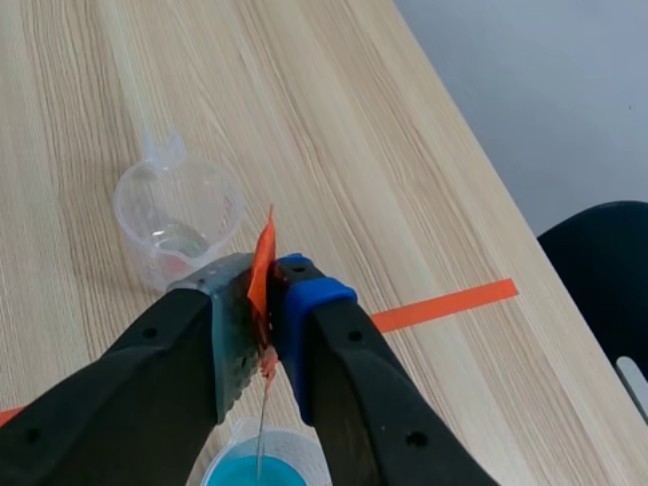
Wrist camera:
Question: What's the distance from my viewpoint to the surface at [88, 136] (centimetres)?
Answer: 49.9 centimetres

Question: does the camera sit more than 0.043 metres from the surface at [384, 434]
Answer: Yes

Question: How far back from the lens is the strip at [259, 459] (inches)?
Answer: 15.0 inches

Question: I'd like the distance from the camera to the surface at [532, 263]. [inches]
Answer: 22.8 inches

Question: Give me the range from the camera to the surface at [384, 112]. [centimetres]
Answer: 63.1 centimetres

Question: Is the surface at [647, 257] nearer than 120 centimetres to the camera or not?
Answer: Yes

